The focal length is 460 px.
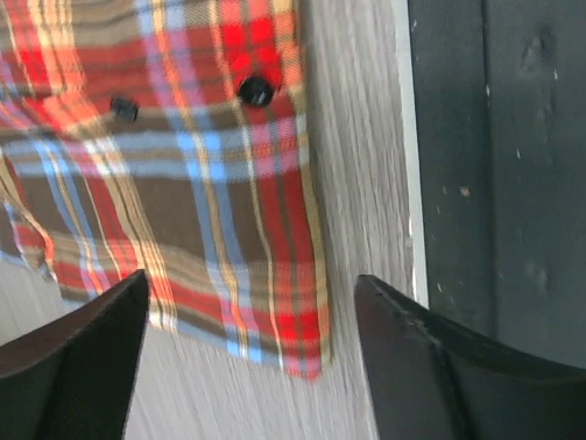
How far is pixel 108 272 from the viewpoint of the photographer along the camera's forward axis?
10.50 inches

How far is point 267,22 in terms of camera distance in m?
0.16

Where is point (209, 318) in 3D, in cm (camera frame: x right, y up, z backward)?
(-4.4, -5.1, -23.5)

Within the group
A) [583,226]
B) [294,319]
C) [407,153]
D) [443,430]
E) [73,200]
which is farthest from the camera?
[73,200]

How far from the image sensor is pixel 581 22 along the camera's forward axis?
0.13m

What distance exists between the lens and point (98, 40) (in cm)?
18.4

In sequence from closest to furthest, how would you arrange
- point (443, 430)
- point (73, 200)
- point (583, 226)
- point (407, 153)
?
point (443, 430)
point (583, 226)
point (407, 153)
point (73, 200)

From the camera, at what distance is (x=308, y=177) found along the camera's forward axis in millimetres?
183

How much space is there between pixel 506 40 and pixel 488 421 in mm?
121

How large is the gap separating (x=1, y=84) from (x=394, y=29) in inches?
7.64

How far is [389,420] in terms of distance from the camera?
0.367ft

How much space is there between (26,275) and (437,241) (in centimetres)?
33.9

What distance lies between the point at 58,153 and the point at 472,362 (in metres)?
0.23

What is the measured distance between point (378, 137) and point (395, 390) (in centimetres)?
10.0

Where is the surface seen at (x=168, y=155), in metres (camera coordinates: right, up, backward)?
(-0.053, 0.028, -0.194)

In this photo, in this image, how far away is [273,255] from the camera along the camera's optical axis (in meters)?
0.20

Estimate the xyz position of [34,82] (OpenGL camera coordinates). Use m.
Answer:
(-0.124, 0.066, -0.211)

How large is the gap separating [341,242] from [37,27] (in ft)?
0.55

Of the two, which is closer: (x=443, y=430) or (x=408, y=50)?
(x=443, y=430)

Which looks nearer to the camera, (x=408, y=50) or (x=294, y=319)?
(x=408, y=50)

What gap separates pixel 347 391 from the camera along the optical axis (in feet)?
0.77

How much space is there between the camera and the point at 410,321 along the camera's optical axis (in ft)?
0.33

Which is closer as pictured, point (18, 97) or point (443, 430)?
point (443, 430)
